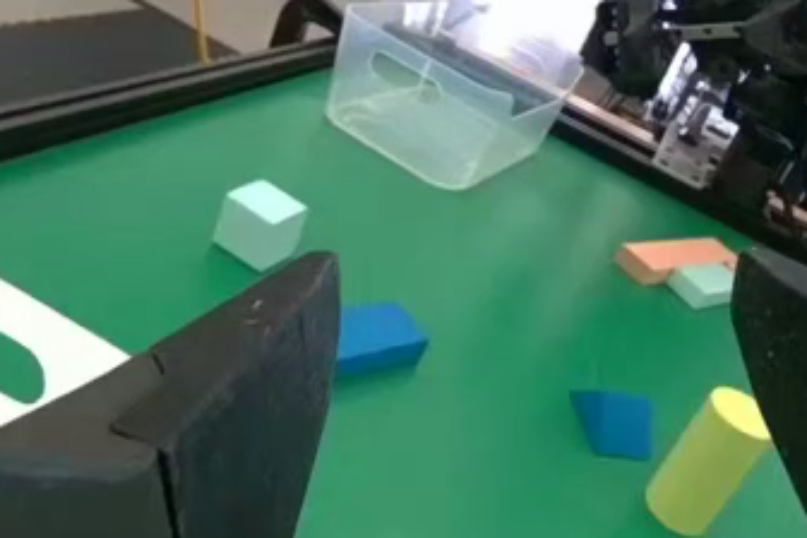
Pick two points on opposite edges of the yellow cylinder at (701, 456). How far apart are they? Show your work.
Real size: about 3.0 cm
Edge pixels: (677, 439), (739, 484)
Apparent size = sqrt((739 - 677)^2 + (484 - 439)^2) = 77 px
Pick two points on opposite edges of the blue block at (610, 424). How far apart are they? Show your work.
Real size: about 2.8 cm
Edge pixels: (609, 456), (612, 393)
Apparent size = sqrt((612 - 609)^2 + (456 - 393)^2) = 63 px
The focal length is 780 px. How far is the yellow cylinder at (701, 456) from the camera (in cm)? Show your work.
Depth = focal length * real size / apparent size = 780 * 3.0 / 77 = 30.4 cm
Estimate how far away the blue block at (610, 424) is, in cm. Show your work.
Depth = focal length * real size / apparent size = 780 * 2.8 / 63 = 34.7 cm
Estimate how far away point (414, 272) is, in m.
0.43
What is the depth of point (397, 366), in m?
0.36
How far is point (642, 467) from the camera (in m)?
0.36
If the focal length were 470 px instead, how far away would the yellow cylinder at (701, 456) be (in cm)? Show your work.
Depth = focal length * real size / apparent size = 470 * 3.0 / 77 = 18.3 cm
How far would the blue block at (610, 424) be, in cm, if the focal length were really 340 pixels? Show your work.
Depth = focal length * real size / apparent size = 340 * 2.8 / 63 = 15.1 cm
